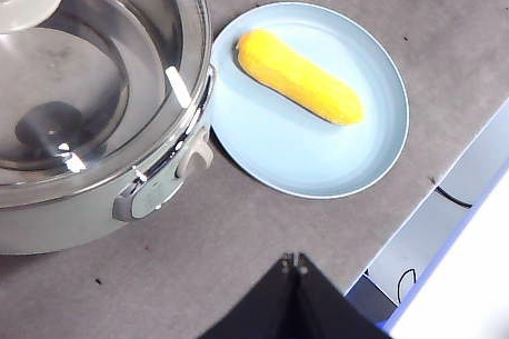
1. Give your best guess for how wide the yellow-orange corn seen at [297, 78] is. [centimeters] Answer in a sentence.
The span of the yellow-orange corn seen at [297, 78] from edge to edge is 4.0 cm.
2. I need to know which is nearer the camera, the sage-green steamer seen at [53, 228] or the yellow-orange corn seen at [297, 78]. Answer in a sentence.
Of the sage-green steamer seen at [53, 228] and the yellow-orange corn seen at [297, 78], the lower depth value goes to the sage-green steamer.
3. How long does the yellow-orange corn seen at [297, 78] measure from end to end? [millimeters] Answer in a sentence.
The overall length of the yellow-orange corn seen at [297, 78] works out to 136 mm.
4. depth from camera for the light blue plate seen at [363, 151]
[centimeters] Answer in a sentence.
The z-distance from the camera to the light blue plate seen at [363, 151] is 48.1 cm.
